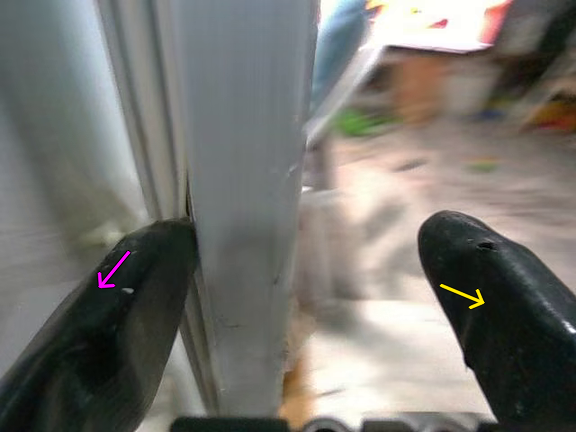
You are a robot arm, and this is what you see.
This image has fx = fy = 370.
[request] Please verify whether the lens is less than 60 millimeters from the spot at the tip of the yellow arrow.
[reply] nope
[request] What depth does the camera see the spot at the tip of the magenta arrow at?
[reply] roughly 63 millimeters
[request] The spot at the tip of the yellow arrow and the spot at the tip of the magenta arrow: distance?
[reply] roughly 71 millimeters
